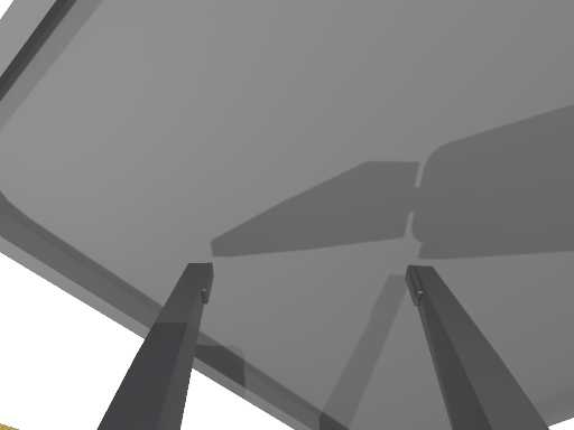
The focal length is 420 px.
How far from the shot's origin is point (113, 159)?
0.467 ft

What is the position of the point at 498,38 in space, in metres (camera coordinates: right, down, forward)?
(0.061, -0.051, 0.120)

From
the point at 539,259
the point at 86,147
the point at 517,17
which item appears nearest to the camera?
the point at 517,17

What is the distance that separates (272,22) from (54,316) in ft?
0.534

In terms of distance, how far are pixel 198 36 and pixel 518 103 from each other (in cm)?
10.0

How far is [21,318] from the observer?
0.193 metres

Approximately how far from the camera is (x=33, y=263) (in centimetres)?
15.7

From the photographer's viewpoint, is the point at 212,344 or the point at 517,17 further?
the point at 212,344

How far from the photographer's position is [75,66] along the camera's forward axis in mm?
125

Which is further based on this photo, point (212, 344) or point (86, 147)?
point (212, 344)

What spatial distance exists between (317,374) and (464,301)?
0.267 ft

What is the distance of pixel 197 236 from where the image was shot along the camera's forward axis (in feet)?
0.530

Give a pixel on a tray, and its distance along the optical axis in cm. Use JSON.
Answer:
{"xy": [303, 185], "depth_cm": 14.8}

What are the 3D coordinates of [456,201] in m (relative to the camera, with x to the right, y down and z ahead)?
(0.062, -0.005, 0.152)

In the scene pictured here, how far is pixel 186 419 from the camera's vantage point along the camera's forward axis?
24.3 centimetres

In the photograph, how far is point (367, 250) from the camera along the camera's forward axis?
0.541ft

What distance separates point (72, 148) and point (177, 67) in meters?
0.048

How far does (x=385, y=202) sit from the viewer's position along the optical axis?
0.498 feet
